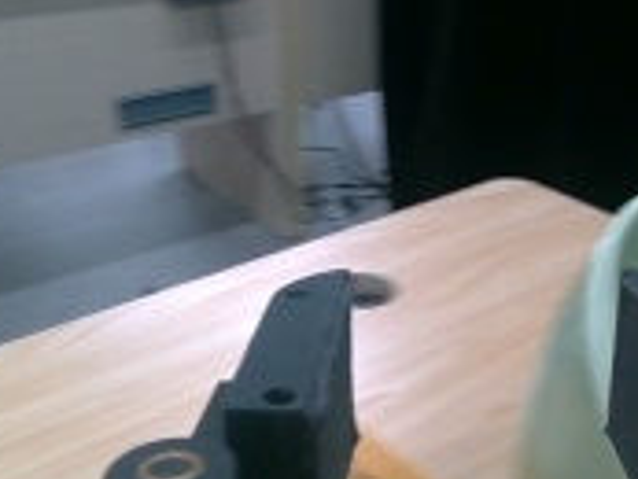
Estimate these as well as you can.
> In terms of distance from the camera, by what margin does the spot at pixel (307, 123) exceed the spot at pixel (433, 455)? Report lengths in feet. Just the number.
5.4
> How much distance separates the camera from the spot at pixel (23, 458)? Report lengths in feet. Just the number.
1.4
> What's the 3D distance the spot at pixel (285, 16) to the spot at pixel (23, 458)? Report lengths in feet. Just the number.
4.6
